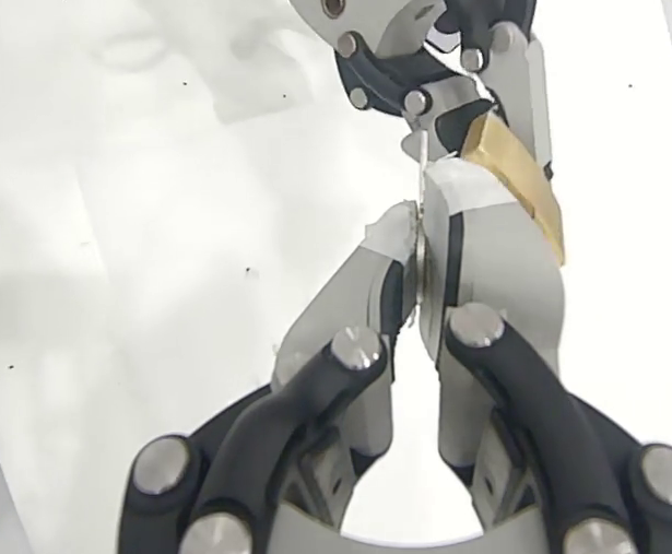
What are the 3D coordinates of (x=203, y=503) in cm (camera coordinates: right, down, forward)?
(-1.7, 2.9, 7.2)

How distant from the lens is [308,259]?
13.53 inches

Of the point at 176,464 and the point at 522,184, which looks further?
the point at 522,184

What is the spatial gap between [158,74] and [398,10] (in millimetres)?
193

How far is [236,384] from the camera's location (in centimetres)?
33.5

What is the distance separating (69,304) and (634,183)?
45.0 cm

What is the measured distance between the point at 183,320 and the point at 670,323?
0.422 metres

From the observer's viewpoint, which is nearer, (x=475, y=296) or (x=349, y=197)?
(x=475, y=296)

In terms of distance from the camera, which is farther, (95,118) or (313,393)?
(95,118)

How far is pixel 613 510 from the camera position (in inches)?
2.56

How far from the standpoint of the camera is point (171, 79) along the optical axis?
31.2 centimetres

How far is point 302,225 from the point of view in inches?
13.43

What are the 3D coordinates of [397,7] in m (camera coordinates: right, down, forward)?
(0.021, -0.092, 0.168)

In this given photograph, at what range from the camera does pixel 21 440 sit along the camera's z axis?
0.309 m

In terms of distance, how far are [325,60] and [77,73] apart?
0.151 m

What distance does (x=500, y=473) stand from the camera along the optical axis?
0.273 feet

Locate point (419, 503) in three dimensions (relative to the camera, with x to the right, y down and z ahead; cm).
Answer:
(6.0, 15.7, 37.7)

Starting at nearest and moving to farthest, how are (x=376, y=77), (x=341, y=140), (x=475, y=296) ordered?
(x=475, y=296)
(x=376, y=77)
(x=341, y=140)

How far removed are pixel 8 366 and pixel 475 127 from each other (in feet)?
0.923

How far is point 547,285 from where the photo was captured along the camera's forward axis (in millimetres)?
94

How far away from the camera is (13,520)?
0.954 meters

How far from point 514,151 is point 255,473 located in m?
0.127

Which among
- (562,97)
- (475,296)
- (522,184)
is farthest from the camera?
(562,97)
